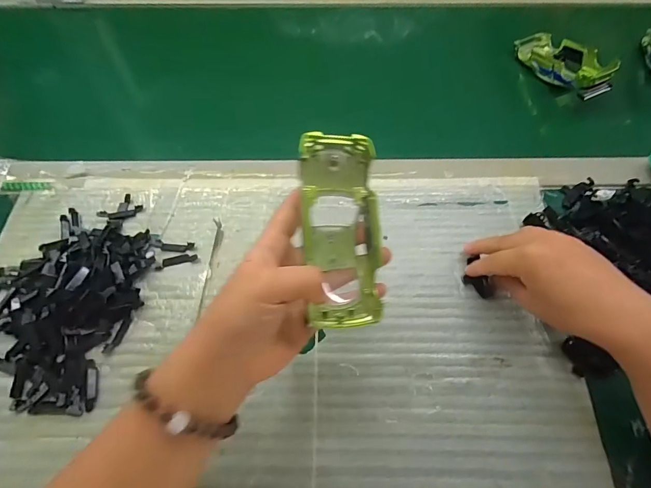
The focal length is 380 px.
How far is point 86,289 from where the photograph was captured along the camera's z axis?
1.123ft

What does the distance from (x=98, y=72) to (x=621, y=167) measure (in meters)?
0.825

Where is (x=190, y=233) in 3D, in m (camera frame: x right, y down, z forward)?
(-0.134, -0.010, 0.387)

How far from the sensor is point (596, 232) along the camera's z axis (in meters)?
0.362

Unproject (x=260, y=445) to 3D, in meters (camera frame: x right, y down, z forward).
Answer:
(-0.050, 0.157, 0.299)

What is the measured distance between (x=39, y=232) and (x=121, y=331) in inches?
5.55

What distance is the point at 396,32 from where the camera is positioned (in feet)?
2.220

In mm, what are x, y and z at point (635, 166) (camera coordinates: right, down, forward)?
(345, -86, 408)

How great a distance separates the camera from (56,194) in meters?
0.415

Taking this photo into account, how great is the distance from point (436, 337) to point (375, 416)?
0.085 metres

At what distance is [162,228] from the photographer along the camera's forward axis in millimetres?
391

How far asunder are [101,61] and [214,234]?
53.0 cm

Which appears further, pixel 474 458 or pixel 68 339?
pixel 68 339

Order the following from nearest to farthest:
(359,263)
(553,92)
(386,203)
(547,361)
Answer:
(359,263) → (547,361) → (386,203) → (553,92)

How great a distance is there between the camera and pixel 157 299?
35.6cm

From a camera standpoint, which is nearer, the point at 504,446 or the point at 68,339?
the point at 504,446

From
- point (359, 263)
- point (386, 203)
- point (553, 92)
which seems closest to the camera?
point (359, 263)

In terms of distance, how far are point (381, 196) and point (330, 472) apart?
10.17 inches

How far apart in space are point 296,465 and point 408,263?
7.79 inches

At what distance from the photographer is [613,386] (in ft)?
0.998

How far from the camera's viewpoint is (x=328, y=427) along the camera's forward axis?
0.999 ft

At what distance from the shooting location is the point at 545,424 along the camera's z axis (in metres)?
0.295

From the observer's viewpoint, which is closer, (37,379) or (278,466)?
(278,466)
